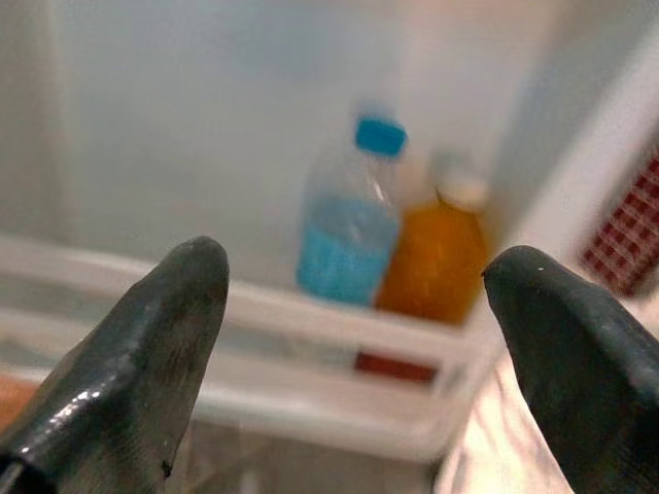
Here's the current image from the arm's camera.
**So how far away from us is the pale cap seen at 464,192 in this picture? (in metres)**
0.262m

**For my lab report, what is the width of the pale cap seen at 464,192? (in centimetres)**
2.9cm

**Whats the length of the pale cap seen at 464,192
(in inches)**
1.8in

